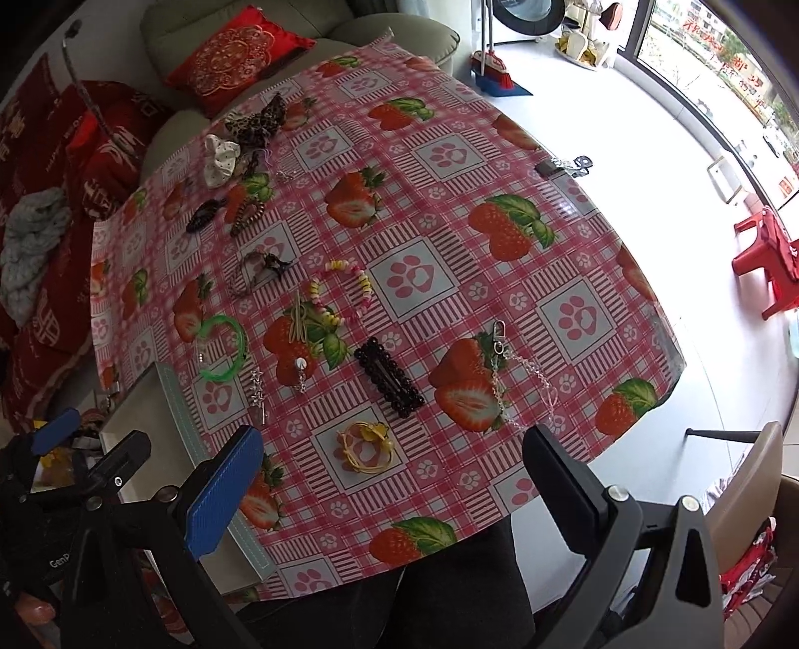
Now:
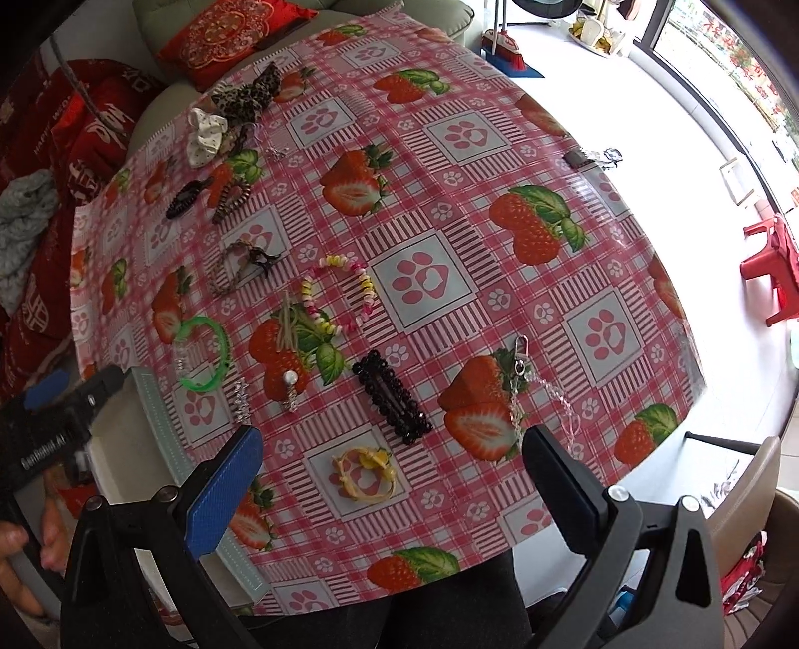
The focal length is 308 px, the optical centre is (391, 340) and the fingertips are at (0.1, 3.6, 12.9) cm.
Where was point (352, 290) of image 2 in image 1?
[353, 288]
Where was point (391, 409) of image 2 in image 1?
[388, 387]
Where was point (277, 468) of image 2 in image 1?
[287, 446]
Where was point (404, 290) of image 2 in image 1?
[397, 287]
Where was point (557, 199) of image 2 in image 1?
[528, 205]
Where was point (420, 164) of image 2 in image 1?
[409, 182]
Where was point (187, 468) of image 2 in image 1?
[203, 454]
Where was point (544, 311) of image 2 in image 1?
[518, 299]
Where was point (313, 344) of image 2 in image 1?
[320, 335]
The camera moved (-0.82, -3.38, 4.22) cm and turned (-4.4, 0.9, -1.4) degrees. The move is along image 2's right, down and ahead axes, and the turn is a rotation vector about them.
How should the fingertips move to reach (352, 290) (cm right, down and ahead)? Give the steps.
Match in image 1: (353, 288)
Lens distortion: small
Corrected for the turn = (353, 288) rotated by (4.4, -0.9, 1.4) degrees = (349, 262)
Disparity in y = 262 − 290 = -28 px
Pixels from centre = 262 − 340 = -78 px
Depth = (focal length × move down − pixels from centre × move ahead) / disparity = (308 × (-3.38) − (-78) × 4.22) / (-28) = (-1041.04 − (-329.16)) / (-28) = -711.88 / (-28) = 25.4 cm
Right of the camera = (x − centre x) × depth / focal length = (352 − 391) × 25.4 / 308 = -3.2 cm
Down from the camera = (y − centre y) × depth / focal length = (290 − 340) × 25.4 / 308 = -4.1 cm
From the fingertips = (right, down, depth) − fingertips = (-3.2, -4.1, 25.4) − (0.1, 3.6, 12.9) = (-3.3, -7.7, 12.5) cm
Between the fingers? no
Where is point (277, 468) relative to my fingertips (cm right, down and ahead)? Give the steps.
Match in image 1: (287, 446)
Lens distortion: too large to triangulate
Estimated depth ≈ 25.0 cm
Right of the camera ≈ -10.4 cm
Down from the camera ≈ 11.6 cm
From the fingertips = (right, down, depth) − fingertips = (-10.4, 11.6, 25.0) − (0.1, 3.6, 12.9) = (-10.5, 8.0, 12.1) cm
Between the fingers? no
